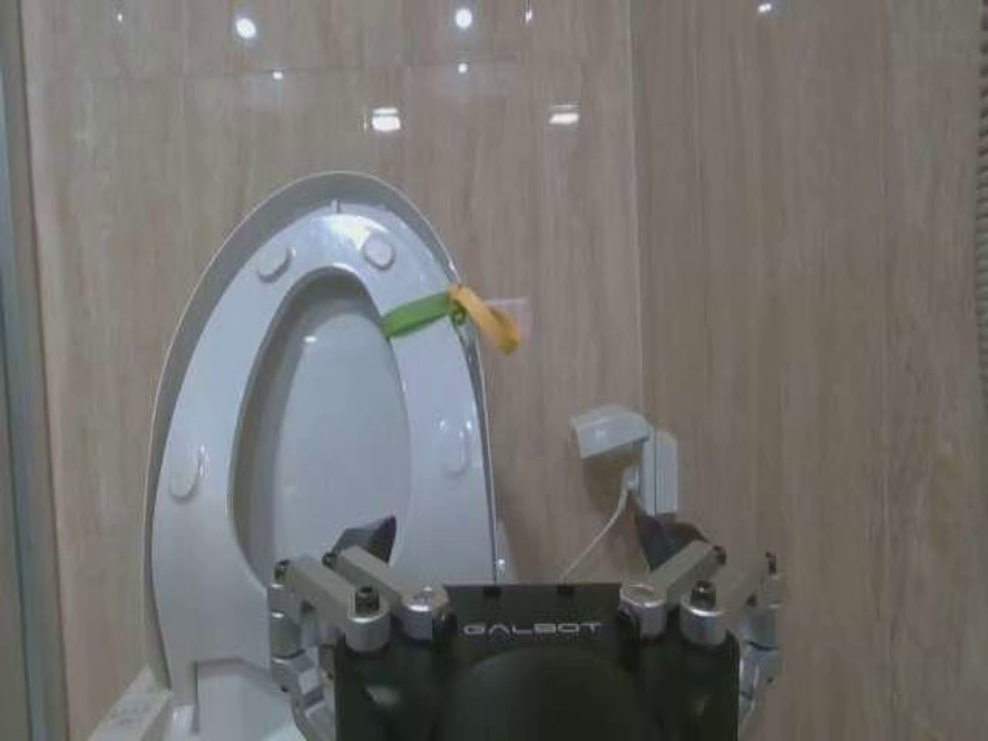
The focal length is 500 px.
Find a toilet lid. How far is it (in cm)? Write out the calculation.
Position in the image: (306, 428)
Endpoints: (149, 449), (484, 417)
Apparent size = sqrt((484 - 149)^2 + (449 - 417)^2) = 337 px
True size ≈ 37.9 cm
Depth = focal length * true size / apparent size = 500 * 37.9 / 337 = 56.2 cm
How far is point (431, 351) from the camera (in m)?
0.583
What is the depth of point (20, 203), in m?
0.841
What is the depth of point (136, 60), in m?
0.855
